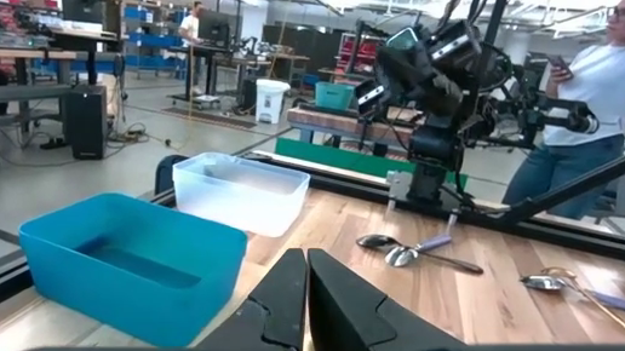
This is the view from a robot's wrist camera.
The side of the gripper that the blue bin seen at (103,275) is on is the left.
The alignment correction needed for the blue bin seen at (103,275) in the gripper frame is 14.9 cm to the left and 11.4 cm down.
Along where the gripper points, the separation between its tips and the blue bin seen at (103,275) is 18.5 cm.
